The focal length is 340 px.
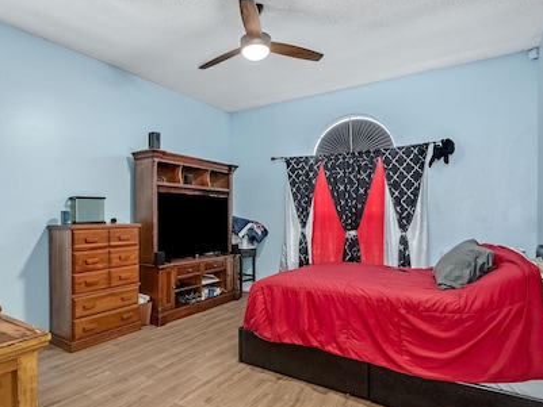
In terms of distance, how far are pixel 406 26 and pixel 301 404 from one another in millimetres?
3201

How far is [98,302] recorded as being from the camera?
119 inches

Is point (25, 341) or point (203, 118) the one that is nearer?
point (25, 341)

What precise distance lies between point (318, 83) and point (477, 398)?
3.64 metres

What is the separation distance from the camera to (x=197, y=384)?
237cm

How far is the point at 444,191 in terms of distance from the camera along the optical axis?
416 cm

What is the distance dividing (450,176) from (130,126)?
12.1 ft

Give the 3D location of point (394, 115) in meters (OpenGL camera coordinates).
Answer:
(1.45, 1.05, -4.45)

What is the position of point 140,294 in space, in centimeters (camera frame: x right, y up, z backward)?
(-150, -103, -368)

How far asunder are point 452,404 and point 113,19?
3.70 m

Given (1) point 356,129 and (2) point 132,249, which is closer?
(2) point 132,249

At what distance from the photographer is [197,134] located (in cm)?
496

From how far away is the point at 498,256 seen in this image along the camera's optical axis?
2638mm

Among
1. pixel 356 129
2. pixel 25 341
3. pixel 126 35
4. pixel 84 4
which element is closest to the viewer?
pixel 25 341

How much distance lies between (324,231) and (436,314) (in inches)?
99.2

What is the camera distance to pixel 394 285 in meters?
2.56

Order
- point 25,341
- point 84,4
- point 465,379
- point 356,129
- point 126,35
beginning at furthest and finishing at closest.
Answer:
point 356,129 > point 126,35 > point 84,4 > point 465,379 > point 25,341

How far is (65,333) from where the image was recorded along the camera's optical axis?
286cm

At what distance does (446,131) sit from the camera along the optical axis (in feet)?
13.7

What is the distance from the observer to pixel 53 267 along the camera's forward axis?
301 centimetres

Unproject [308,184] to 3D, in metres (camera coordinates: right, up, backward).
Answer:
(0.45, 0.24, -4.76)

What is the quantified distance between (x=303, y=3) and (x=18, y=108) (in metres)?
2.60

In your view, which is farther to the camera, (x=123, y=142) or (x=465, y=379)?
(x=123, y=142)
